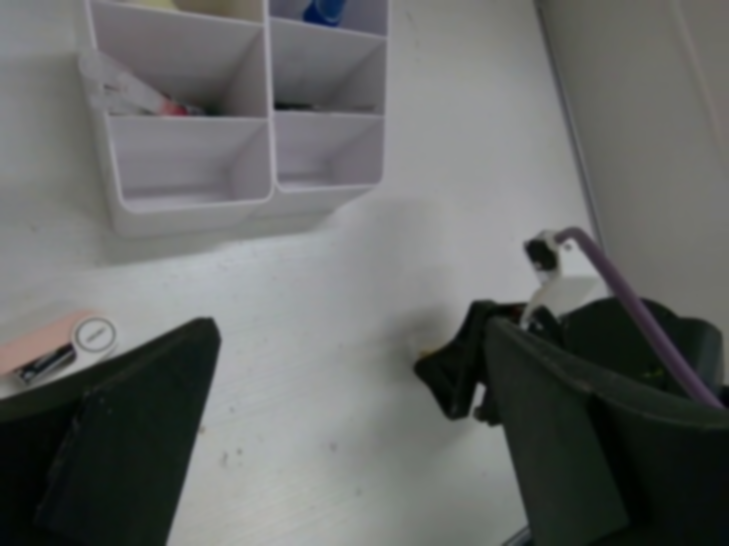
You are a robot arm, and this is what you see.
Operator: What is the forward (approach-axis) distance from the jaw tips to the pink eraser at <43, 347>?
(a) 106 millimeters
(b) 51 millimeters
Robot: b
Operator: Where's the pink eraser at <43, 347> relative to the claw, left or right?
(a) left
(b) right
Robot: a
